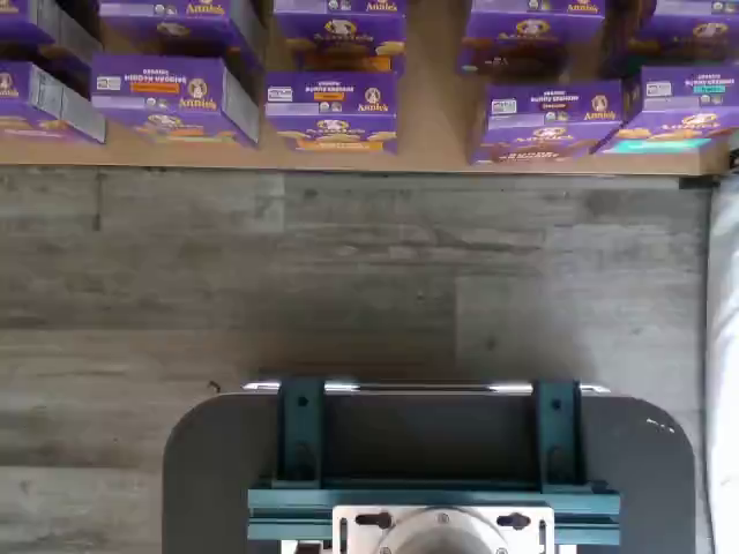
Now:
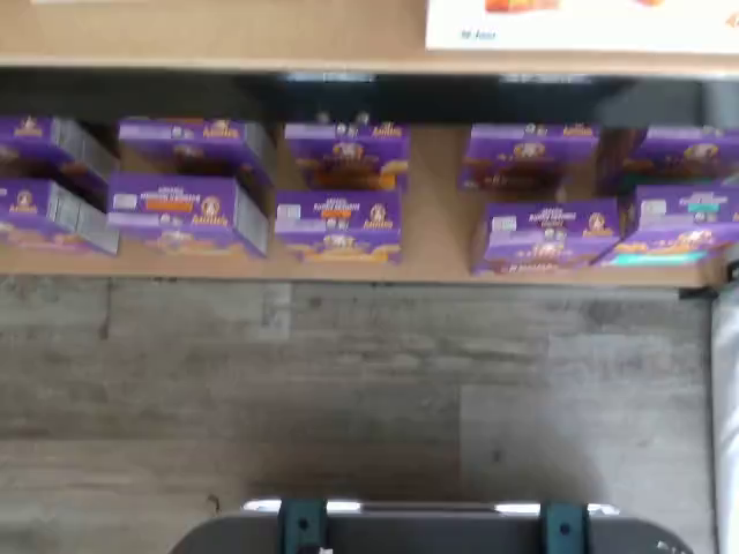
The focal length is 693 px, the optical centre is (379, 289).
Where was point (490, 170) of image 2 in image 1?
[490, 50]
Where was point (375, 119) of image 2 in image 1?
out of view
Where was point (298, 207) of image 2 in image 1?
[289, 90]
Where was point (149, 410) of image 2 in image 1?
[146, 301]
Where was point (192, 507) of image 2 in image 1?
[193, 392]
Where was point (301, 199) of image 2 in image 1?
[293, 81]
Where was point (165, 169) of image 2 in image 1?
[149, 49]
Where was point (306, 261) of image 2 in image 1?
[299, 149]
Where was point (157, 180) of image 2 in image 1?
[141, 61]
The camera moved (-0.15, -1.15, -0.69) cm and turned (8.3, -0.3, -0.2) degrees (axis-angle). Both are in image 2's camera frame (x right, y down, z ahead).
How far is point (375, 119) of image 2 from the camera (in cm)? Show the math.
Same point in image 1: out of view, so can't triangulate
Estimated depth ~ 35.7 cm
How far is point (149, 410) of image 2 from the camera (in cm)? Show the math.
Same point in image 1: (146, 301)
Lens distortion: small
With the camera's turn undone = (146, 301) rotated by (-8.3, 0.3, 0.2) degrees = (147, 401)
Parallax in y = 401 - 410 = -9 px, too small to triangulate
Estimated depth ~ 100.2 cm
